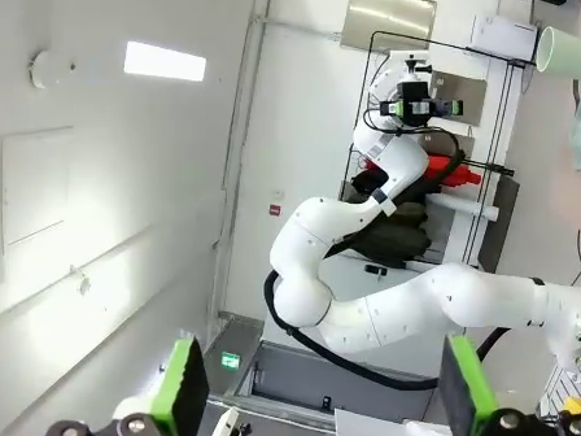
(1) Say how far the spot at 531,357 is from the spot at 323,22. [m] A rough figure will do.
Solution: Roughly 2.9 metres.
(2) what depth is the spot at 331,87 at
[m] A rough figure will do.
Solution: Roughly 3.6 metres.
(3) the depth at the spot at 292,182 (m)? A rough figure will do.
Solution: Roughly 3.9 metres.
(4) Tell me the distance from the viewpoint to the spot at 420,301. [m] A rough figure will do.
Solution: Roughly 0.9 metres.
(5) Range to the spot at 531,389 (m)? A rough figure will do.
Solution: Roughly 2.3 metres.
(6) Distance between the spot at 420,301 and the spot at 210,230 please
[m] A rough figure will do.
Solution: Roughly 2.9 metres.
